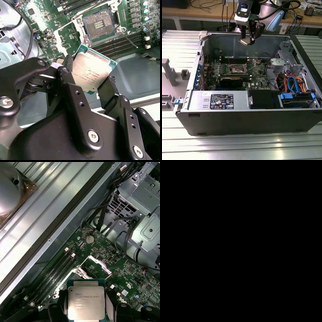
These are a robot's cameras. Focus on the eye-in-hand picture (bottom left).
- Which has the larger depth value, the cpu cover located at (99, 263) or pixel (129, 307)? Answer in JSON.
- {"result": "cpu cover located at (99, 263)"}
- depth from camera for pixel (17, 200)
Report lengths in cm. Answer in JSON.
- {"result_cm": 34.1}
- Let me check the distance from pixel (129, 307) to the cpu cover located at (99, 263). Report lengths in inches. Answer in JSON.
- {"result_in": 8.3}
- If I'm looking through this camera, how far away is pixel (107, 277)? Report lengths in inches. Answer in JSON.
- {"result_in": 12.4}
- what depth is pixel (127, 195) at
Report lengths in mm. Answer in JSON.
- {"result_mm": 253}
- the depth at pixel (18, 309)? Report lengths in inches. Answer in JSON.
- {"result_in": 12.0}
